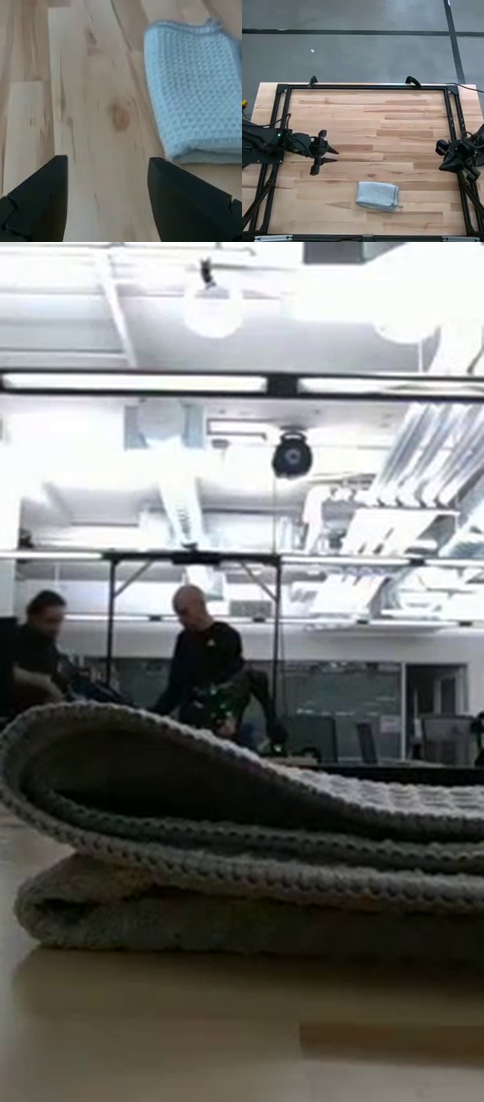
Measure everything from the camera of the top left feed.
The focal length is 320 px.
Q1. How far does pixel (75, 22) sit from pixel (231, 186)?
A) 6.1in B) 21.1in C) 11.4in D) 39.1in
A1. C

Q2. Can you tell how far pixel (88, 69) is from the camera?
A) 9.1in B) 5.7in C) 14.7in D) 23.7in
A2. C

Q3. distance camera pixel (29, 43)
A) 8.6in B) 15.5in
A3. B

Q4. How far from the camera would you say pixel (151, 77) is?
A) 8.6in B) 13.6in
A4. B

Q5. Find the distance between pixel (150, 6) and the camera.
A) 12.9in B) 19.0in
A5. B

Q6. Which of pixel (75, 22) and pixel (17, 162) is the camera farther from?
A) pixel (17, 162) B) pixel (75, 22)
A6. B

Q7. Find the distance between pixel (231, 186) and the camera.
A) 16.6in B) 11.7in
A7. B

